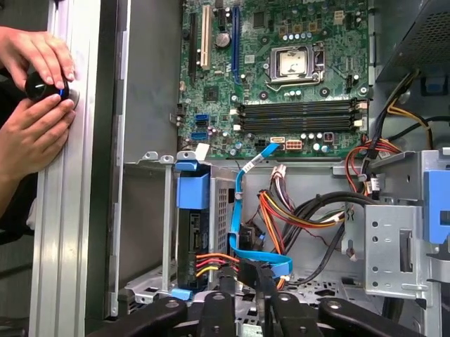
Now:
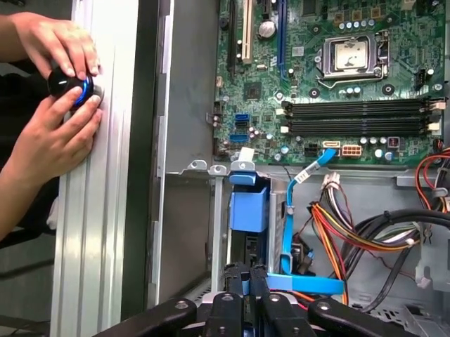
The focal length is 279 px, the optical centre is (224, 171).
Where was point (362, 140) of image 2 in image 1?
[302, 136]
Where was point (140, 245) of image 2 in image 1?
[102, 223]
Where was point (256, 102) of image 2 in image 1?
[214, 103]
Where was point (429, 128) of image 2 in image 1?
[355, 124]
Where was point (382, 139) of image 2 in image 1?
[318, 134]
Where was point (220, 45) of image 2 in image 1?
[183, 54]
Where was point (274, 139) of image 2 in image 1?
[230, 136]
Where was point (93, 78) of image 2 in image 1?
[69, 83]
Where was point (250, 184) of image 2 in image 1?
[192, 170]
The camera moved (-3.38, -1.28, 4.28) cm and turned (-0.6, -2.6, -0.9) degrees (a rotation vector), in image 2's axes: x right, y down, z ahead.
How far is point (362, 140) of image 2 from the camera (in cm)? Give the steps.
Match in image 1: (302, 136)
Lens distortion: small
With the camera's turn undone = (302, 136) rotated by (0.6, 2.6, 0.9) degrees = (317, 134)
Parallax in x = 317 - 362 = -45 px
Pixels from centre = 317 - 224 = 93 px
Depth = (focal length × move right - pixels from centre × move ahead) / parallax = (279 × (-3.38) - 93 × 4.28) / (-45) = (-943.02 - 398.04) / (-45) = -1341.06 / (-45) = 29.8 cm
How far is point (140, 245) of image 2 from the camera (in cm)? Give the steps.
Match in image 1: (102, 223)
Lens distortion: small
With the camera's turn undone = (102, 223) rotated by (0.6, 2.6, 0.9) degrees = (116, 217)
Parallax in y = 217 - 245 = -28 px
Pixels from centre = 217 - 171 = 46 px
Depth = (focal length × move down - pixels from centre × move ahead) / parallax = (279 × (-1.28) - 46 × 4.28) / (-28) = (-357.12 - 196.88) / (-28) = -554 / (-28) = 19.8 cm
